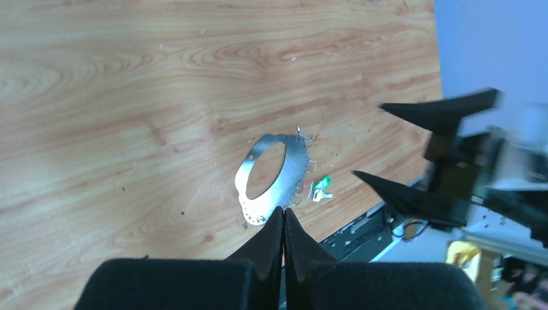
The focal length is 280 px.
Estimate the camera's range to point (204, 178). about 41.9 centimetres
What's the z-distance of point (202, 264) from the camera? about 3.3 centimetres
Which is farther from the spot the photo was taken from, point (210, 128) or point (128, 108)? point (210, 128)
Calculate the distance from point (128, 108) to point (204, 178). about 14.0 centimetres
